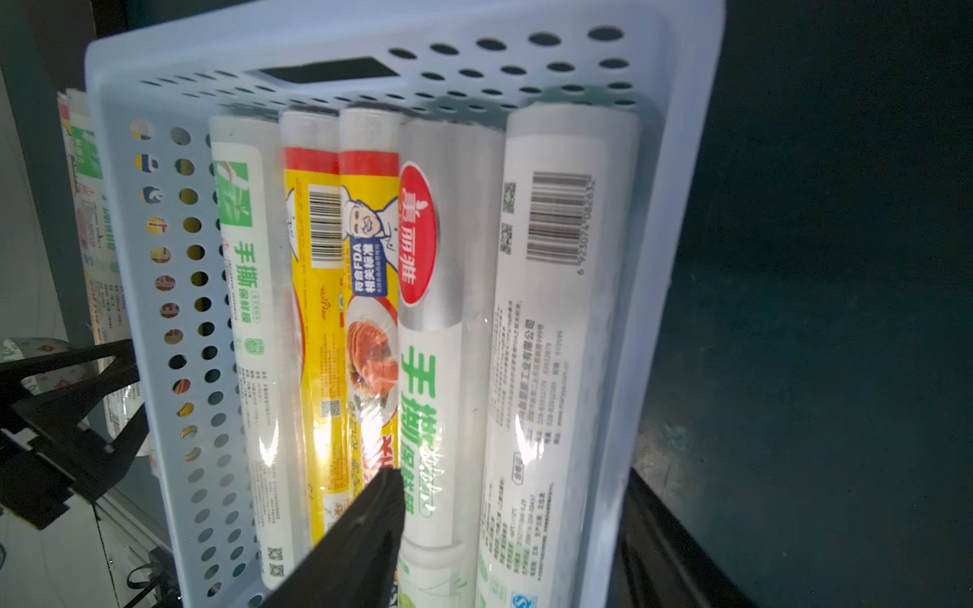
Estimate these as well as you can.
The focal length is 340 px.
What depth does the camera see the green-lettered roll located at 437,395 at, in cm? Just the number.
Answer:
14.7
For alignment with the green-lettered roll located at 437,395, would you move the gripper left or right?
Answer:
left
